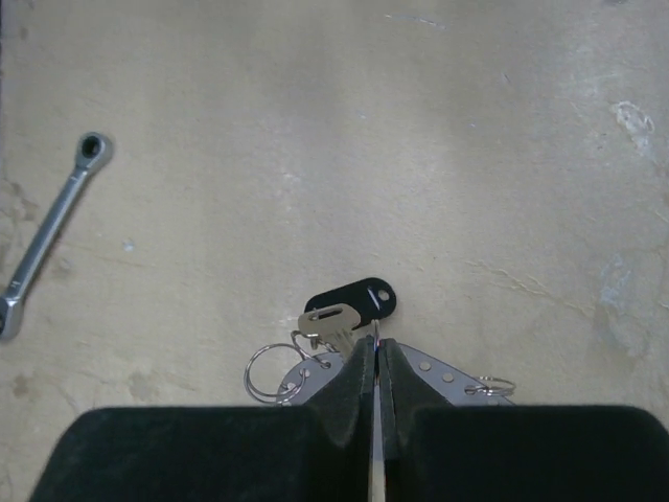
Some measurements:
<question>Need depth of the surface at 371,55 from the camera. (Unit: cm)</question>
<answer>24.4</answer>
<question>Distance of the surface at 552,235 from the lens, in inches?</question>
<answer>8.2</answer>
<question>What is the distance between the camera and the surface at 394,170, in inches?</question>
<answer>9.2</answer>
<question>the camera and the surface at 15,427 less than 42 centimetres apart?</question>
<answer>Yes.</answer>
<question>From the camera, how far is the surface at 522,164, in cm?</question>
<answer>21.6</answer>
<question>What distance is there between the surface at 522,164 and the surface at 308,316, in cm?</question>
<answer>12.6</answer>
